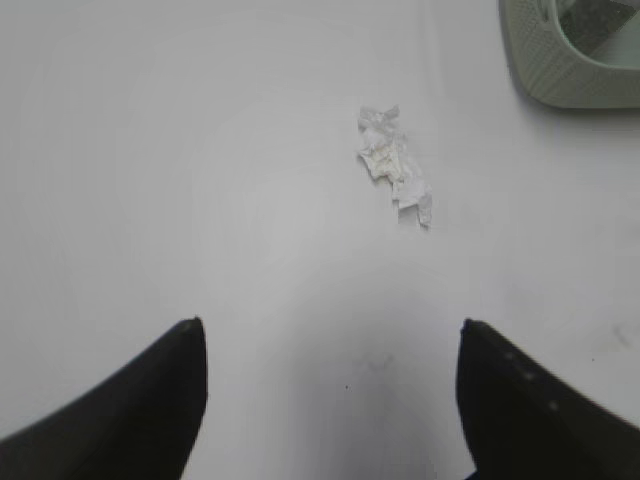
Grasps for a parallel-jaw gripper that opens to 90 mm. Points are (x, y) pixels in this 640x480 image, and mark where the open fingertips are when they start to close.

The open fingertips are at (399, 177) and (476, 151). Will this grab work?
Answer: No

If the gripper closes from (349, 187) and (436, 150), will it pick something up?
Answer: Yes

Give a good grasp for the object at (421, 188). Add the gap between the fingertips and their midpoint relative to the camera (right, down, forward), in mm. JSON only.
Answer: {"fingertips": [[350, 177], [429, 152]], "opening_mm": 61, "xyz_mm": [50, -45, 363]}

